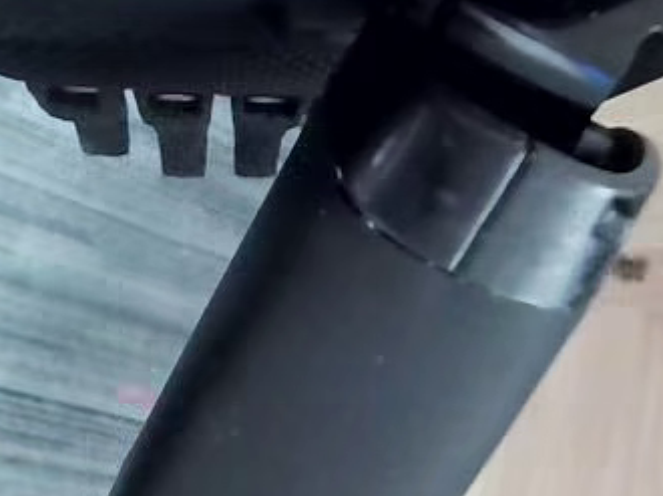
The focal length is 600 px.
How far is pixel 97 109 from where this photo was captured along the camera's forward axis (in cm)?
11.2

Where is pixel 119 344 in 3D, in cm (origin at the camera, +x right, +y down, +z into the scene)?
(-21.0, 9.5, 56.8)

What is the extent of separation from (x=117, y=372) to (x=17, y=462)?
0.386 feet

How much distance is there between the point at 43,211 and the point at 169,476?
1.811ft

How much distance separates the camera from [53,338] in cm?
53.7

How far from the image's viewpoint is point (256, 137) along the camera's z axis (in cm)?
11.9

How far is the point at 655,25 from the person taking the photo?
0.180 feet

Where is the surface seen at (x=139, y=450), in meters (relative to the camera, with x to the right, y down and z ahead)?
(-0.021, 0.022, 0.062)

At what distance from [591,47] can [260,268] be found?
0.033 metres

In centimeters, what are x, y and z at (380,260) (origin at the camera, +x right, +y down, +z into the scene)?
(0.4, 0.1, 4.9)

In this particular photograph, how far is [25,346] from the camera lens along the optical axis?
52.4 centimetres

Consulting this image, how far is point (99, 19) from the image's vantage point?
56 millimetres

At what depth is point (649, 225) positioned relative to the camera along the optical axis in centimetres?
58.6

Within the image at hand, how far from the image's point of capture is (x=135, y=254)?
58.3cm

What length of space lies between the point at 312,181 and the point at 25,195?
1.851 ft

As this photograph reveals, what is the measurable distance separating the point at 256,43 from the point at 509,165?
0.032 m

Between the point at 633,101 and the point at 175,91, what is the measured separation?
1.507 ft

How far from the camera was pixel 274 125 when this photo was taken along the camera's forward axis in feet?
0.371
